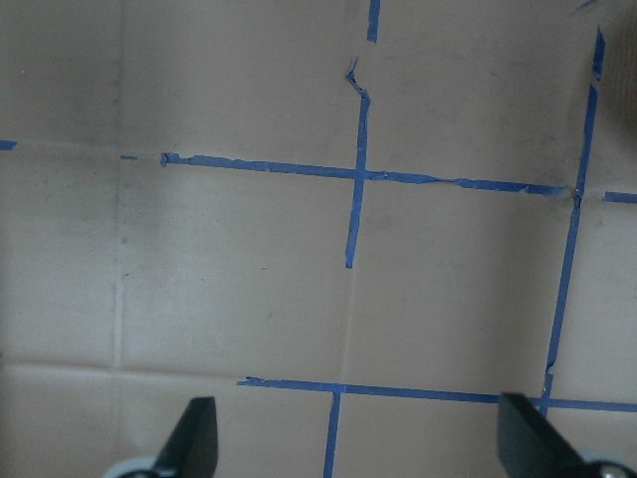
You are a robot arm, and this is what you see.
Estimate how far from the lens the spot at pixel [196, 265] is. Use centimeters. 49.4 cm
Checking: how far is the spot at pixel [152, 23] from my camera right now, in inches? 18.1 in
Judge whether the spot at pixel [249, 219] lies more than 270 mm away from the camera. yes
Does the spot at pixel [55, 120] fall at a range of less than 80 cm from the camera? yes
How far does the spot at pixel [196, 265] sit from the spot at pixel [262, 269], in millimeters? 70 mm
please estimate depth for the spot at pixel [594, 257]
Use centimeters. 50.2 cm
